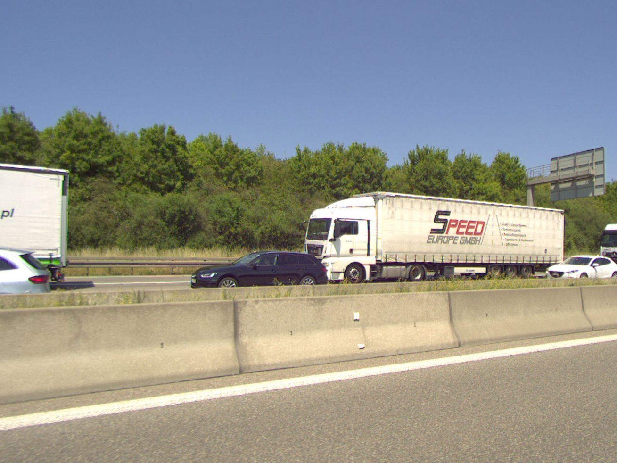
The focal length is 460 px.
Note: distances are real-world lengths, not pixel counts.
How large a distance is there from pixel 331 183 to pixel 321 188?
91.6 inches

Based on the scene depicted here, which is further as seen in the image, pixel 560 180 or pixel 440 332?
pixel 560 180

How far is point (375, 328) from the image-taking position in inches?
256

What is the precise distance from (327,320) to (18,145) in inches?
1490

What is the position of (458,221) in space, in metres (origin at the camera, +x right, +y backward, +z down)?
(7.85, -23.78, -0.47)

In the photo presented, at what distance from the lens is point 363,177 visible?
48.9 meters

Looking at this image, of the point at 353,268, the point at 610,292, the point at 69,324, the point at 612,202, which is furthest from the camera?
the point at 612,202

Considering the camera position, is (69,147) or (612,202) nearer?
(69,147)

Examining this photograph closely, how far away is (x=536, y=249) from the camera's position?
87.0ft

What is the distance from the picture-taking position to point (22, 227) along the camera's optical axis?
50.1ft

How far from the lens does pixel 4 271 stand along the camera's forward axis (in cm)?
856

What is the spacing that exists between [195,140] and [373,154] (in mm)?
18700

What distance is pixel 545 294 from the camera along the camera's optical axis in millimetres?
8398

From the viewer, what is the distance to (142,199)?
35799mm

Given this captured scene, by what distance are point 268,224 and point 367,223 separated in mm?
18208

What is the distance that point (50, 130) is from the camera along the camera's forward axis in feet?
139

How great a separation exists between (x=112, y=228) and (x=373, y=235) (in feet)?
69.0

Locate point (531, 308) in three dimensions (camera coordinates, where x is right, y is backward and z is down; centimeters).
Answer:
(406, -818, 133)

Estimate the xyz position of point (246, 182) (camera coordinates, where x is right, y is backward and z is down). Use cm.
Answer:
(-597, -4581, -456)

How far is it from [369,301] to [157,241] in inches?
1195

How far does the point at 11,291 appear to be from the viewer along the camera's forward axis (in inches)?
336

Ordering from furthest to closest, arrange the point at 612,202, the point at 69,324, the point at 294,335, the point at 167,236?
the point at 612,202
the point at 167,236
the point at 294,335
the point at 69,324

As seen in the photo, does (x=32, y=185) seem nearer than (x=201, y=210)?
Yes
